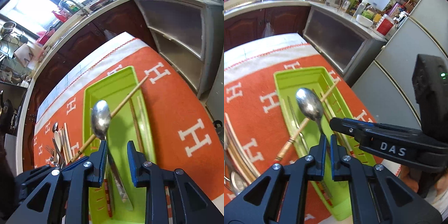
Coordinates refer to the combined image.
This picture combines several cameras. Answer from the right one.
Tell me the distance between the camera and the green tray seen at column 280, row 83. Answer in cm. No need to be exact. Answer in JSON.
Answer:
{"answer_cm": 22}
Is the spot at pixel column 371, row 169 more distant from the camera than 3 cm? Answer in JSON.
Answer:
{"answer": true}
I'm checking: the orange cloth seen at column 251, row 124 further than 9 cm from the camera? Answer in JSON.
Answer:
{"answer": true}
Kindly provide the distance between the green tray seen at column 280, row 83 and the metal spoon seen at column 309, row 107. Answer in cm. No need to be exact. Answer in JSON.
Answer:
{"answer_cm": 11}
